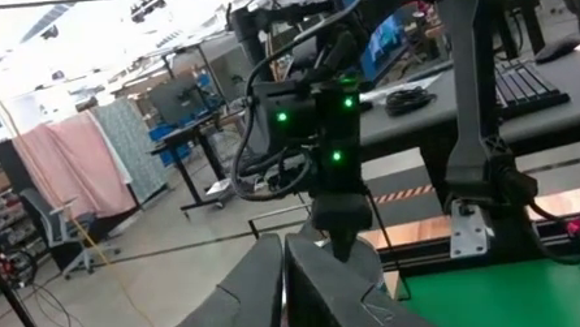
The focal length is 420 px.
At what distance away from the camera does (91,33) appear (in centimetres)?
484.6

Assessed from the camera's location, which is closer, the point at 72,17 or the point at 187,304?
the point at 187,304

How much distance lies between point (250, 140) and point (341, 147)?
0.101 meters

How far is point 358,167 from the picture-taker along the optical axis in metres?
0.490

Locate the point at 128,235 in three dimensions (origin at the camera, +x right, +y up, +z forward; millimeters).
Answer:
(-2043, -902, 5098)

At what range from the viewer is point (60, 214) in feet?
14.751

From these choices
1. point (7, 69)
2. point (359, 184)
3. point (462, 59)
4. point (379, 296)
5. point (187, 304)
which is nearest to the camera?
point (379, 296)

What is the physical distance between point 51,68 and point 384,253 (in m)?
5.204

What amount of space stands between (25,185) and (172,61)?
230.7 cm

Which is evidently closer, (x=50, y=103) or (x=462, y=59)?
(x=462, y=59)

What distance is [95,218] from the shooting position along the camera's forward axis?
5147mm

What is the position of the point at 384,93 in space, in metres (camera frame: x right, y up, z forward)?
(0.257, 0.194, 1.212)

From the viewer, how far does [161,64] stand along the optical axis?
5.187 m

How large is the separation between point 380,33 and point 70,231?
4.535 meters

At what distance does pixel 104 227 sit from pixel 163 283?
2.348 meters

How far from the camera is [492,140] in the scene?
0.596 metres

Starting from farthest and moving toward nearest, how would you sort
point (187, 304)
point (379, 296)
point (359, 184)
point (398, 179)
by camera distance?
point (398, 179) → point (187, 304) → point (359, 184) → point (379, 296)

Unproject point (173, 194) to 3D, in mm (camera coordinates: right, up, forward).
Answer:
(-1720, -460, 6056)

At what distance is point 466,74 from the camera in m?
0.593

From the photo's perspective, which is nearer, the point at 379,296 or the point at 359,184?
the point at 379,296

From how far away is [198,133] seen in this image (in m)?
4.613

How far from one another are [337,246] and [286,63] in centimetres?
22.9

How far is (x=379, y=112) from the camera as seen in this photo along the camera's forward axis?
114.4cm
